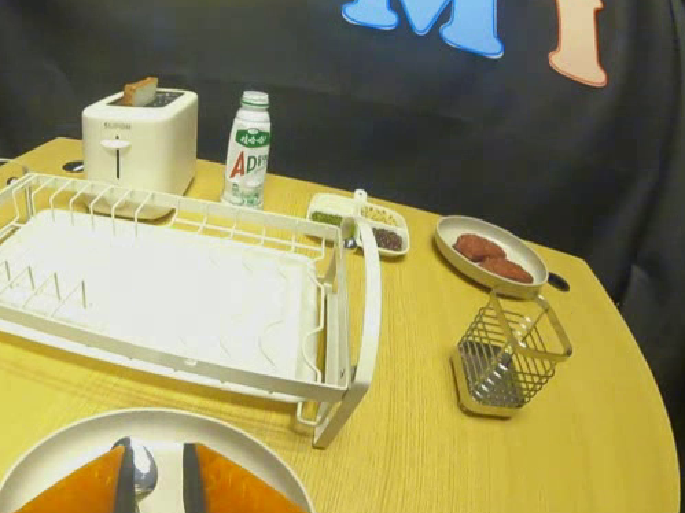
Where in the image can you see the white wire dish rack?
(128, 294)

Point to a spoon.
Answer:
(147, 476)

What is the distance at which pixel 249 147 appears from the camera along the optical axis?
21.70 inches

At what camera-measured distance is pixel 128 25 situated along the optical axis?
72.6 cm

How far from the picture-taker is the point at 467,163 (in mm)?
952

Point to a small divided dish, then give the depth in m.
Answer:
[389,240], 0.649 m

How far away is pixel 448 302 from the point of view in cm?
55.5

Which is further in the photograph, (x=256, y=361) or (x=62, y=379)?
(x=256, y=361)

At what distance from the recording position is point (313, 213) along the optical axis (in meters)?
0.666

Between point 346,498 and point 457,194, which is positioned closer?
point 346,498

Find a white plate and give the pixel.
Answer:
(44, 472)

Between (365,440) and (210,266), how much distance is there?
26.6 centimetres

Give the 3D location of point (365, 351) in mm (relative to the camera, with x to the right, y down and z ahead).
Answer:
(18, 69, 287)

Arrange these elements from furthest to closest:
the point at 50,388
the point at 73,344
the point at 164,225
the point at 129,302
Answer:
the point at 164,225 > the point at 129,302 > the point at 73,344 > the point at 50,388

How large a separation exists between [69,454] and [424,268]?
1.671 ft

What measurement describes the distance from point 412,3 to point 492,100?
278 mm

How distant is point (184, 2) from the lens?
72.6cm

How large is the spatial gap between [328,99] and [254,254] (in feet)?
1.655

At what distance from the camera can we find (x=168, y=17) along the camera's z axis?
0.734 meters

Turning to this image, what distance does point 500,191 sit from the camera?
0.985 m

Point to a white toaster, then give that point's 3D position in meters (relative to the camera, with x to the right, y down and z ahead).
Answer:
(140, 139), at (-0.223, -0.161, 0.467)

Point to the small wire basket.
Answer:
[507,357]

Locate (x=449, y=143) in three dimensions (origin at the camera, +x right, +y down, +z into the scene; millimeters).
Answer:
(247, -269, 929)
